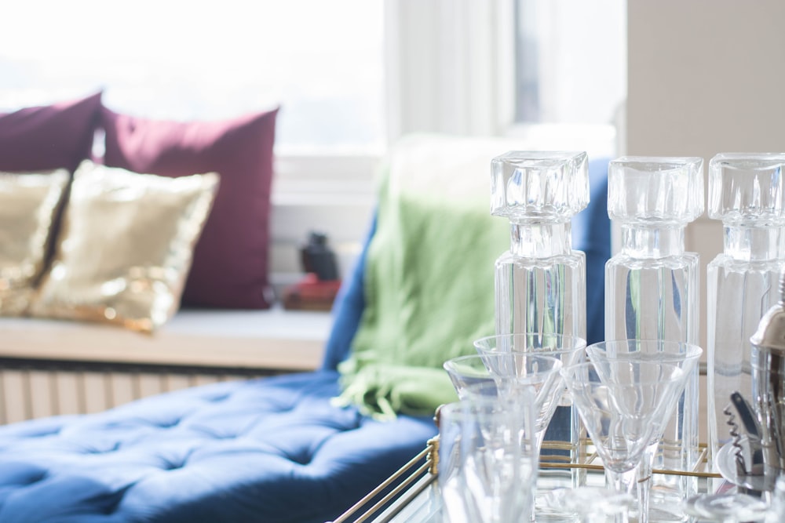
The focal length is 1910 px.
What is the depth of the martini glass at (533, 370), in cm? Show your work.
Endpoints: (538, 332), (538, 451)
True size ≈ 9.6 cm
Size in pixels = 451 − 332 = 119 px
Depth = focal length × true size ÷ size in pixels = 1910 × 9.6 ÷ 119 = 154.1 cm
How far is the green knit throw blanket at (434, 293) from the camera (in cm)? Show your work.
Endpoints: (454, 136), (384, 420)
True size ≈ 40.1 cm
Size in pixels = √((454 − 384)² + (420 − 136)²) = 292 px
Depth = focal length × true size ÷ size in pixels = 1910 × 40.1 ÷ 292 = 262.3 cm
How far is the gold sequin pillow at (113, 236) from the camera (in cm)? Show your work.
Endpoints: (30, 312), (218, 176)
True size ≈ 39.2 cm
Size in pixels = √((218 − 30)² + (312 − 176)²) = 232 px
Depth = focal length × true size ÷ size in pixels = 1910 × 39.2 ÷ 232 = 322.7 cm
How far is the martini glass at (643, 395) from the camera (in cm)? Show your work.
Endpoints: (593, 345), (648, 522)
True size ≈ 14.1 cm
Size in pixels = √((648 − 593)² + (522 − 345)²) = 185 px
Depth = focal length × true size ÷ size in pixels = 1910 × 14.1 ÷ 185 = 145.6 cm
